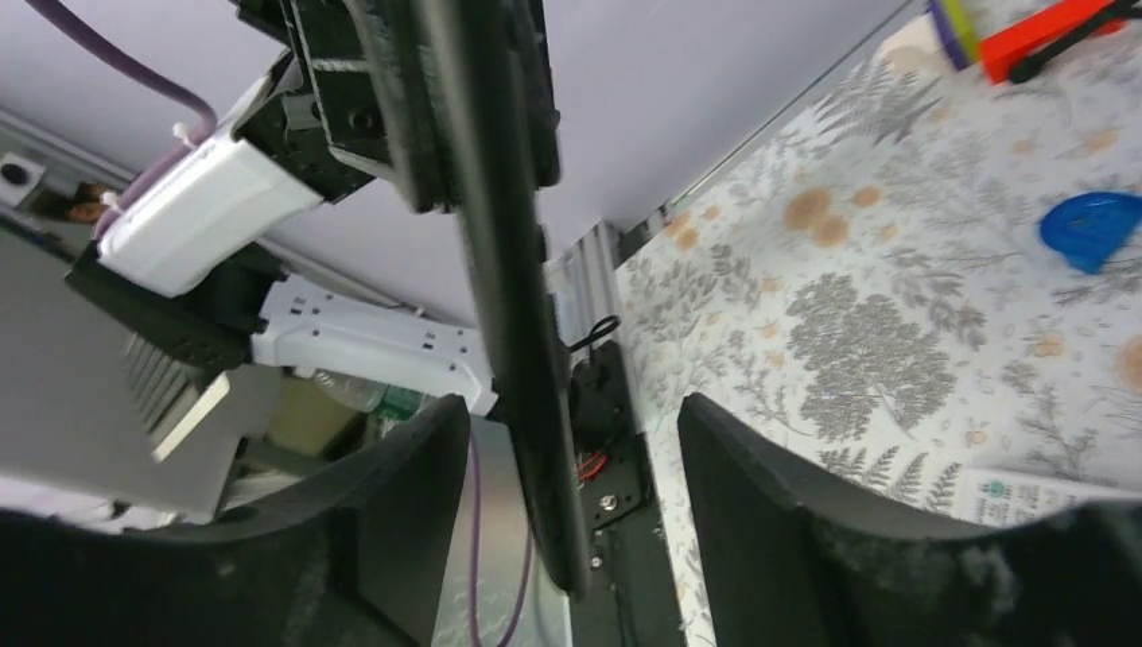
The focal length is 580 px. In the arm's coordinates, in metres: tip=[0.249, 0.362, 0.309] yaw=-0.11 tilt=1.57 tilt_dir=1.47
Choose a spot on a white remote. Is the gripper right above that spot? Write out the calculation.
White remote: at (1037, 492)
Where the gripper would land: (990, 609)
Gap right in the picture ~ 0.049 m
Gap up in the picture ~ 0.044 m
Picture right, in the arm's axes = (cos(yaw), sin(yaw)) = (cos(-0.11), sin(-0.11)) = (0.994, -0.110)
Picture up, in the arm's axes = (-sin(yaw), cos(yaw)) = (0.110, 0.994)
Move = gap right * picture right + gap up * picture up = 0.049 * (0.994, -0.110) + 0.044 * (0.110, 0.994) = (0.054, 0.038) m
Target = tip + move = (0.249, 0.362) + (0.054, 0.038) = (0.303, 0.400) m
Length of the move = sqrt(0.054**2 + 0.038**2) = 0.066 m
Lined up (within 0.02 m)? 0.066 >= 0.02, so no
